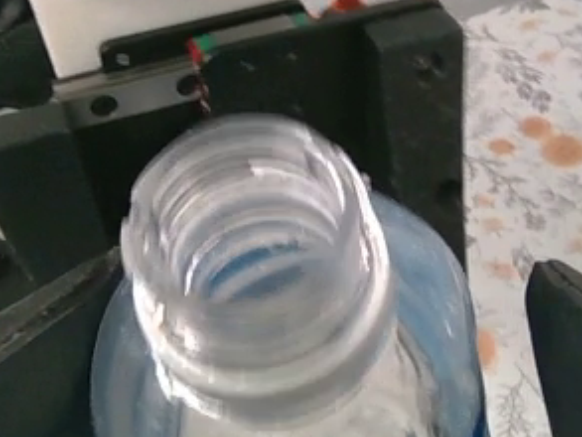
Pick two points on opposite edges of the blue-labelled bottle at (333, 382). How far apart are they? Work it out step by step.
Physical size ≈ 6.1 cm
Opposite edges: (102, 333), (482, 414)
Size in pixels = sqrt((482 - 102)^2 + (414 - 333)^2) = 389 px
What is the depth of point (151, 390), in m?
0.111
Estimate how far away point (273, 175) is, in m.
0.112
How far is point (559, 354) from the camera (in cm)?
12.9
